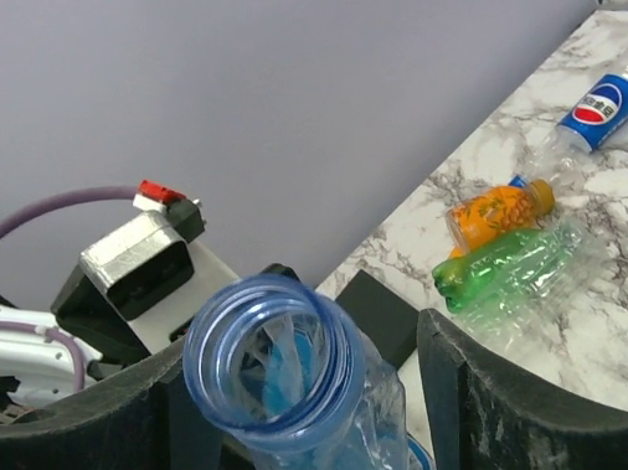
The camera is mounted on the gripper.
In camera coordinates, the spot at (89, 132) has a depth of 64.0 cm.
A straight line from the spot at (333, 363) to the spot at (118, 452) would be 5.5 cm long.
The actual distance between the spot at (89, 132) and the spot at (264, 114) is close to 22.6 cm.
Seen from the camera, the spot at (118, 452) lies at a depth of 6.9 cm.
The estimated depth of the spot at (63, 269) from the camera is 70.2 cm.
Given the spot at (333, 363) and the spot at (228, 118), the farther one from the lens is the spot at (228, 118).
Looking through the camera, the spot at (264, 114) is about 69.5 cm away.
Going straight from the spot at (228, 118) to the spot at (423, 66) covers 30.2 cm.
